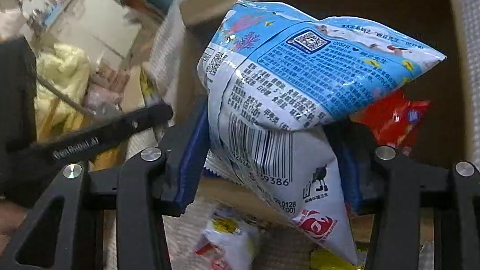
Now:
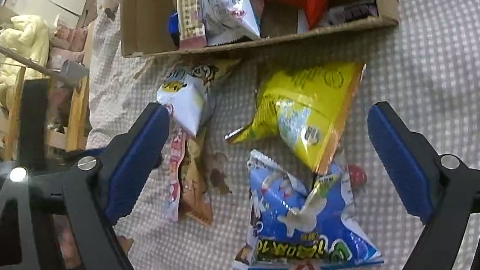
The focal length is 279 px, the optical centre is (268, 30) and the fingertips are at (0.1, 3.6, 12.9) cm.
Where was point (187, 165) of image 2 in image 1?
out of view
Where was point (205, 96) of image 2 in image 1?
[258, 244]
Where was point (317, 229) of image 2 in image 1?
out of view
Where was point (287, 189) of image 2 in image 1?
out of view
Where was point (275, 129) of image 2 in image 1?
out of view
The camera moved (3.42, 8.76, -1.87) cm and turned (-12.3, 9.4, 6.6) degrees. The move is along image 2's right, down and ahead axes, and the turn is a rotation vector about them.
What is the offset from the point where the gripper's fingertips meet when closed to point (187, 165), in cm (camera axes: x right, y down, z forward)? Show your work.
Same point in image 1: out of view, so can't triangulate
Depth by eye ≈ 25.0 cm
Right of the camera ≈ -8.2 cm
Down from the camera ≈ 13.6 cm
From the fingertips = (right, down, depth) - fingertips = (-8.2, 13.6, 25.0) - (0.1, 3.6, 12.9) = (-8.3, 10.0, 12.1) cm
Between the fingers? no
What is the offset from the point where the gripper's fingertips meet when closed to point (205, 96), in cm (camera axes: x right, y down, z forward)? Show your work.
Same point in image 1: (258, 244)
Lens distortion: too large to triangulate
Depth by eye ≈ 25.7 cm
Right of the camera ≈ -6.0 cm
Down from the camera ≈ 6.3 cm
From the fingertips = (right, down, depth) - fingertips = (-6.0, 6.3, 25.7) - (0.1, 3.6, 12.9) = (-6.1, 2.7, 12.8) cm
Between the fingers? no
